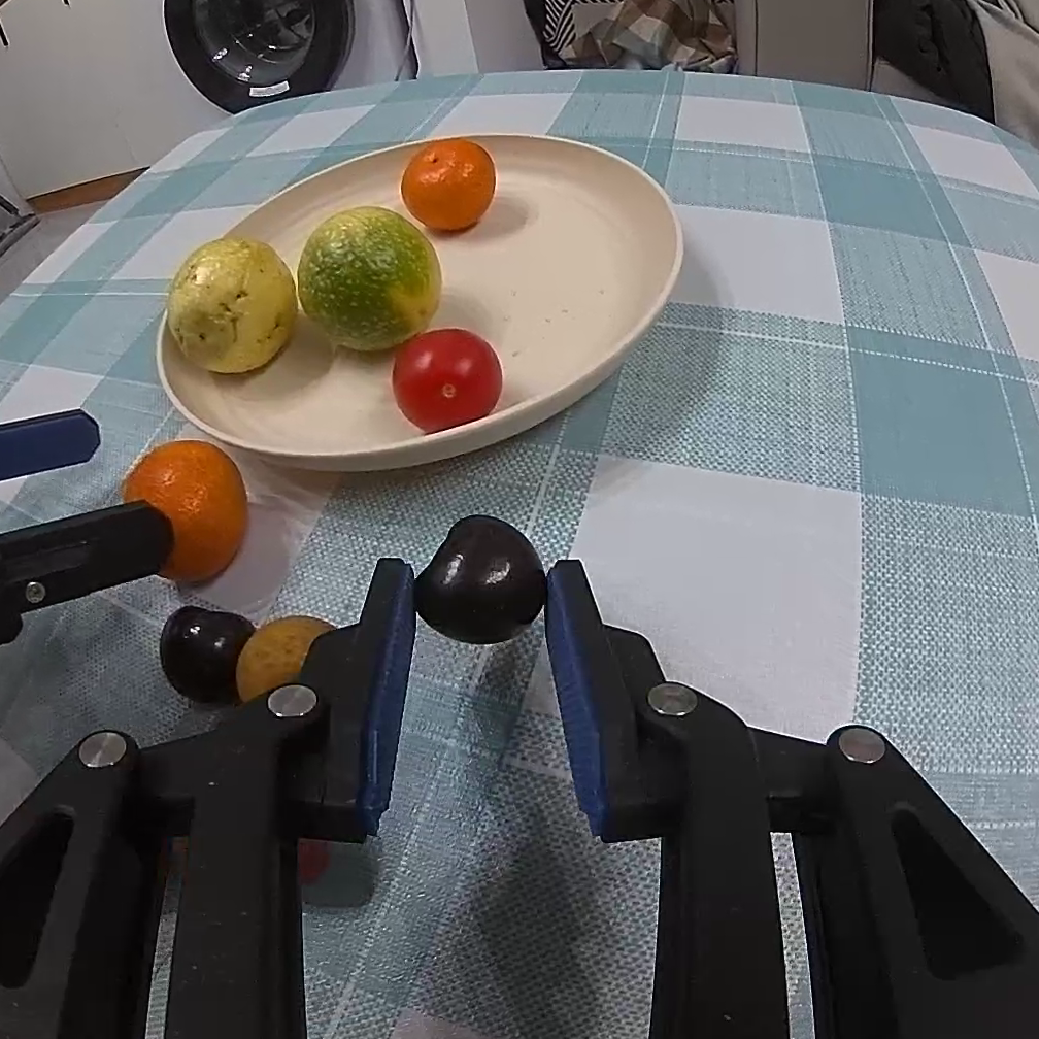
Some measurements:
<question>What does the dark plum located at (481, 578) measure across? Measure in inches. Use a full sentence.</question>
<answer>The physical width of the dark plum located at (481, 578) comes out to 0.9 inches.</answer>
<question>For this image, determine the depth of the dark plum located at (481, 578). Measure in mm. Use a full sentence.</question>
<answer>The dark plum located at (481, 578) sits 118 millimetres from the camera.</answer>
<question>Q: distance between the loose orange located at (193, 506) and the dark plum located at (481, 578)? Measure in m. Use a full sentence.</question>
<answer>Measured point to point, the loose orange located at (193, 506) and the dark plum located at (481, 578) are 0.083 metres apart.</answer>
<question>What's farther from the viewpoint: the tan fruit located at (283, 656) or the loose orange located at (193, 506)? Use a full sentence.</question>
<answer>When the tan fruit located at (283, 656) and the loose orange located at (193, 506) are compared by camera distance, the farther is the loose orange.</answer>
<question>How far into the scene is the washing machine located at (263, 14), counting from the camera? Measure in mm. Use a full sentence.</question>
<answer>In this image, the depth of the washing machine located at (263, 14) is roughly 1209 millimetres.</answer>
